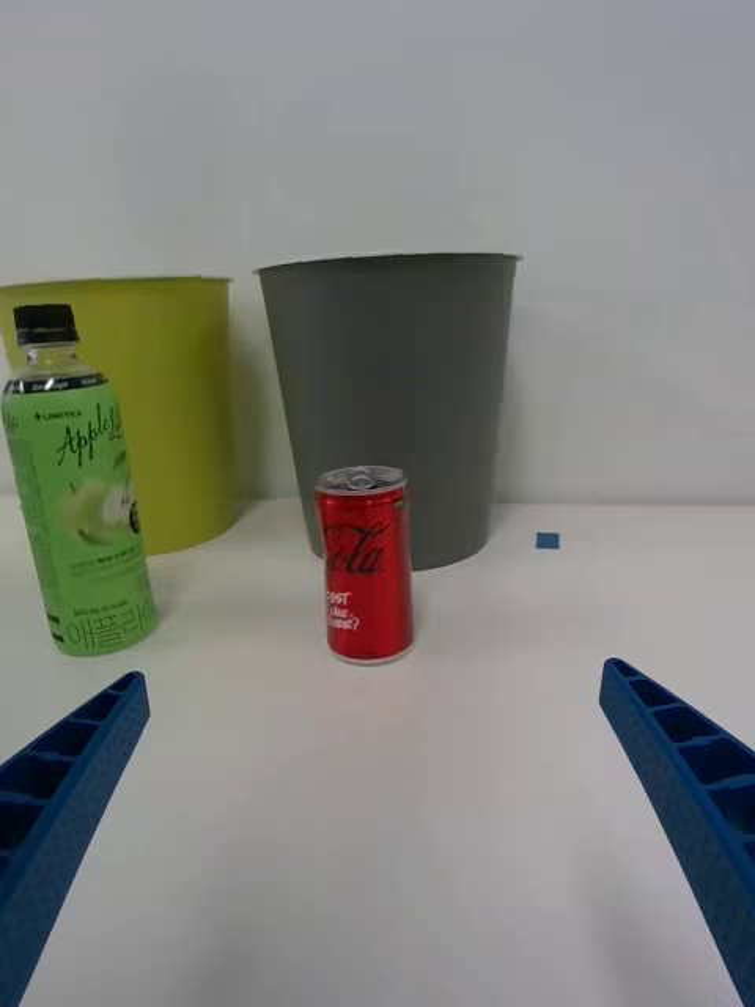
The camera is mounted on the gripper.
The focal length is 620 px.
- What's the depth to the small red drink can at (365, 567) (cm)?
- Approximately 33.3 cm.
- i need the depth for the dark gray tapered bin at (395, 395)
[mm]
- Approximately 429 mm.
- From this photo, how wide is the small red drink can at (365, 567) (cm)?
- It measures about 4.8 cm.
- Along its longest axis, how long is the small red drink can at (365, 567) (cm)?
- Somewhere around 11.2 cm.
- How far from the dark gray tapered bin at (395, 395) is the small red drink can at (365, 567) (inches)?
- Close to 5.8 in.
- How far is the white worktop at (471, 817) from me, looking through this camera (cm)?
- Around 24.7 cm.
